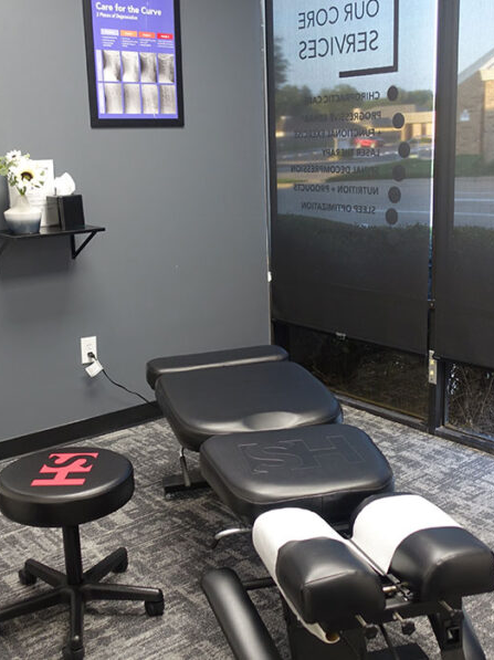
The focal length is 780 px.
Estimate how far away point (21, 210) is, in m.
3.002
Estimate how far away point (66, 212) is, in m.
3.141
